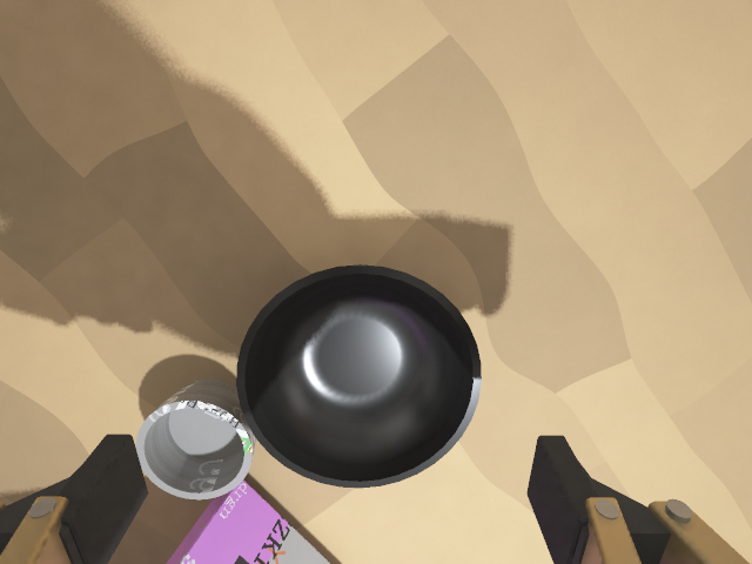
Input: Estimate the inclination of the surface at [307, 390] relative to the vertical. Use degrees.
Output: 61
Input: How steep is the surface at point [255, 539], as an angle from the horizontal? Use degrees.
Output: 59
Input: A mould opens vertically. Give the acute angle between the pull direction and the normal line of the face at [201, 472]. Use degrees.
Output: 82
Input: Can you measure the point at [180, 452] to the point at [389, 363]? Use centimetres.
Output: 9.5
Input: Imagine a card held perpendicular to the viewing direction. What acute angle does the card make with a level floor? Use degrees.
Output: 15
